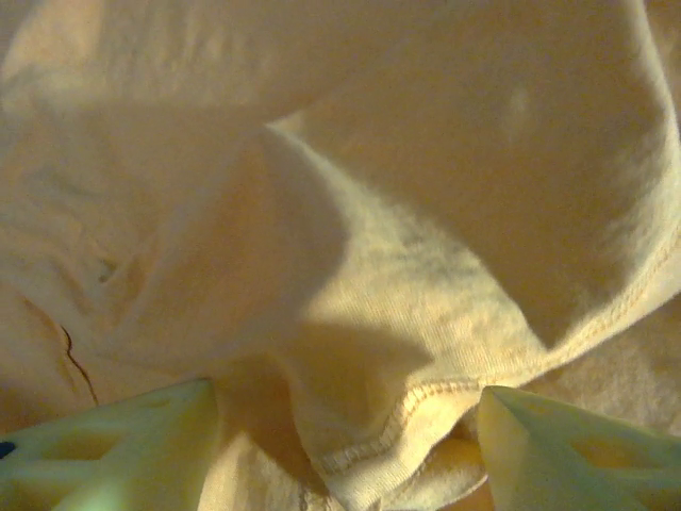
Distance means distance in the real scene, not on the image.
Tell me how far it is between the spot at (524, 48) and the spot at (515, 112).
About 2.0 centimeters apart.
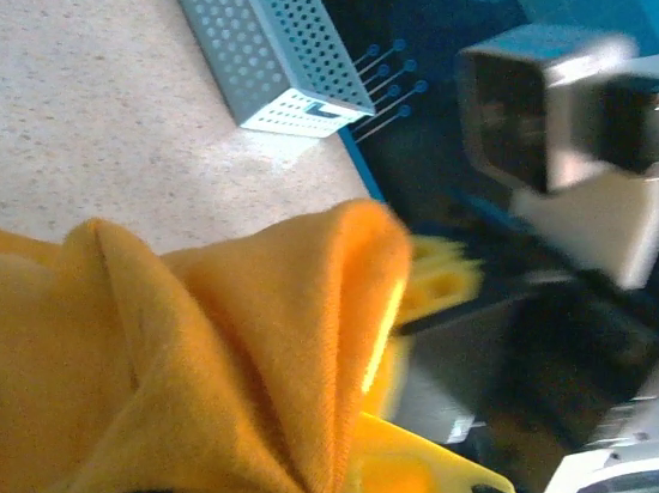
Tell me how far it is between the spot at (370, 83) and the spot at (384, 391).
About 70.2 centimeters apart.
